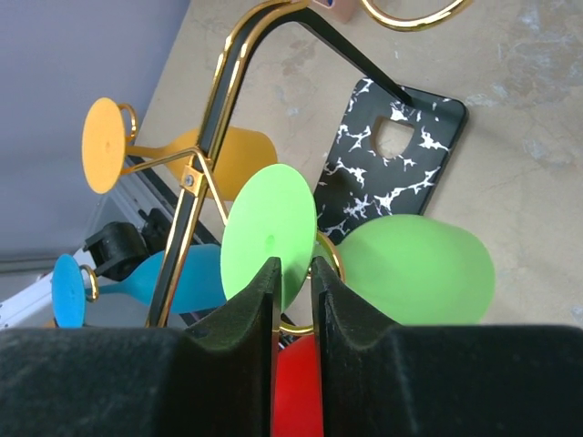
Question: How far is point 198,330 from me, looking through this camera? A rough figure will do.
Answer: approximately 7 centimetres

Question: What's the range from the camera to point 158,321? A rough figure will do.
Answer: approximately 25 centimetres

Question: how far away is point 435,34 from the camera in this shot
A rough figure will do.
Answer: approximately 41 centimetres

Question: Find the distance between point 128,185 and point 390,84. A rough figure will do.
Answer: approximately 61 centimetres

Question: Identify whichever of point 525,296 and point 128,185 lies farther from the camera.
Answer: point 128,185

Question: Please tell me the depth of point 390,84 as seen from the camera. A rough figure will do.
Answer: approximately 34 centimetres

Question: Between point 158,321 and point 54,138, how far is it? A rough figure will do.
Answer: approximately 60 centimetres

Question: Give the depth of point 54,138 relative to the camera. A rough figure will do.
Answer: approximately 67 centimetres

